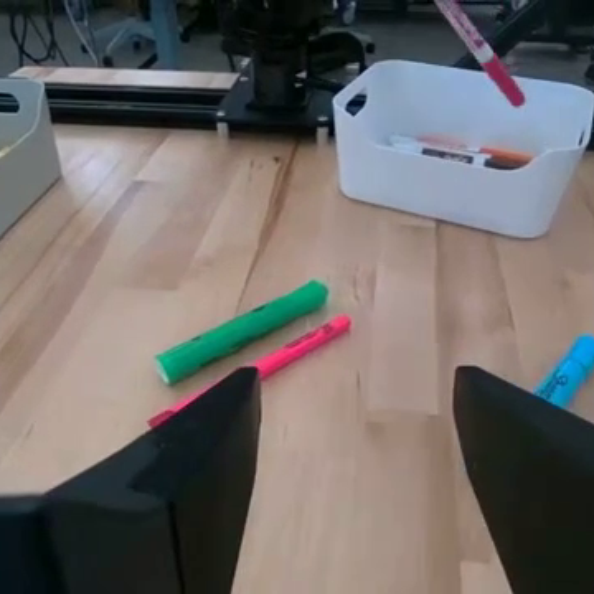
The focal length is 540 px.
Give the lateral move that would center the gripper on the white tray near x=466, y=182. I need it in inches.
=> 4.3 in to the right
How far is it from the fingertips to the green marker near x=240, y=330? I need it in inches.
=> 8.9 in
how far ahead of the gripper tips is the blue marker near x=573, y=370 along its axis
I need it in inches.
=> 6.8 in
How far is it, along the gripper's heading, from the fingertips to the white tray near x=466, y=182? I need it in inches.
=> 12.9 in
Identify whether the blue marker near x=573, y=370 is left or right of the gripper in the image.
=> Right
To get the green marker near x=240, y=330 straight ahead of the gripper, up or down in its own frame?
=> Down
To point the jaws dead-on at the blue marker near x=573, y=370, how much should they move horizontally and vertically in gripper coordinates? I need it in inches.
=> 5.3 in to the right, 3.3 in down
